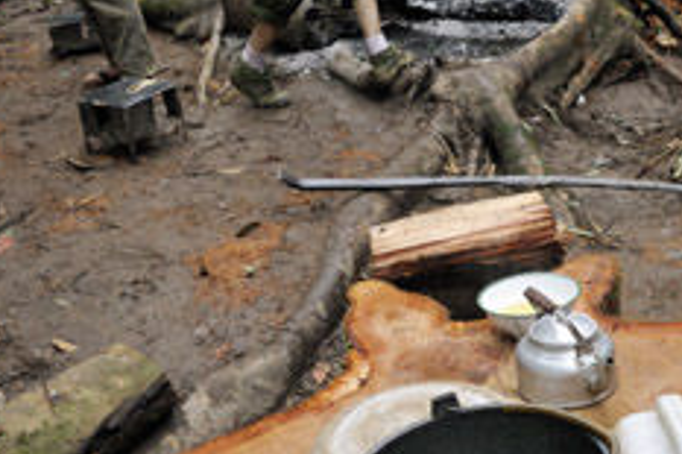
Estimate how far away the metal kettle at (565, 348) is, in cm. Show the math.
Edge pixels: (541, 289), (541, 406)
Physical size ≈ 24.4 cm
Apparent size = 406 - 289 = 117 px
Focal length ≈ 930 px
Depth = focal length × physical size / apparent size = 930 × 24.4 / 117 = 193.9 cm
